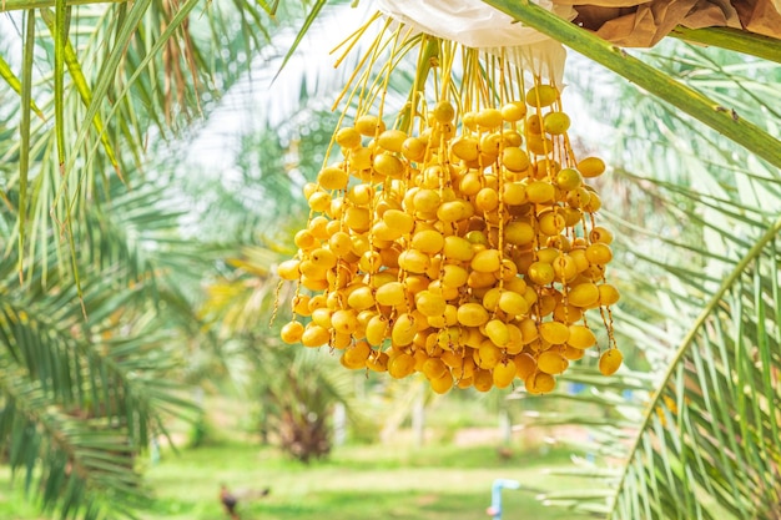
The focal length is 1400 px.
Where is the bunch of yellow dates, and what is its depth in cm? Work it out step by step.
Pixel: (455, 248)
Edge pixels: (278, 273), (608, 231)
Apparent span = √((608 − 278)² + (273 − 231)²) = 333 px
Physical span ≈ 35.0 cm
Distance = focal length × physical span ÷ apparent span = 1400 × 35.0 ÷ 333 = 147.1 cm
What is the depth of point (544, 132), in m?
1.469
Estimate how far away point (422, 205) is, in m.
1.413
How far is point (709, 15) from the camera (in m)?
1.463
